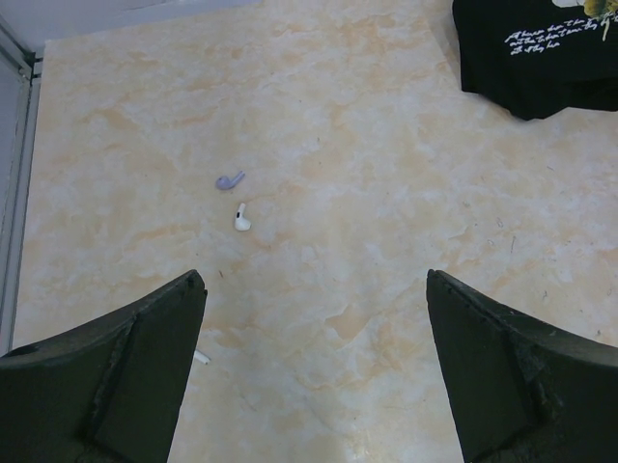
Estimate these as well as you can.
> The spot at (543,436) and the spot at (509,407): distance in cm?
about 1.2 centimeters
> The spot at (485,335) — depth in cm?
about 9.7 centimeters
> Who's closer to the camera, the spot at (486,302) or the spot at (188,296)?
the spot at (486,302)
> How much farther from the camera is the spot at (316,121) than the spot at (509,407) in cm?
about 36.0 centimeters
> Out of the spot at (511,242) and the spot at (543,436), which is closer in?
the spot at (543,436)
> If you measured straight from the spot at (485,335) to the spot at (511,242) with a ruler, what would you get in cm?
about 32.1 centimeters
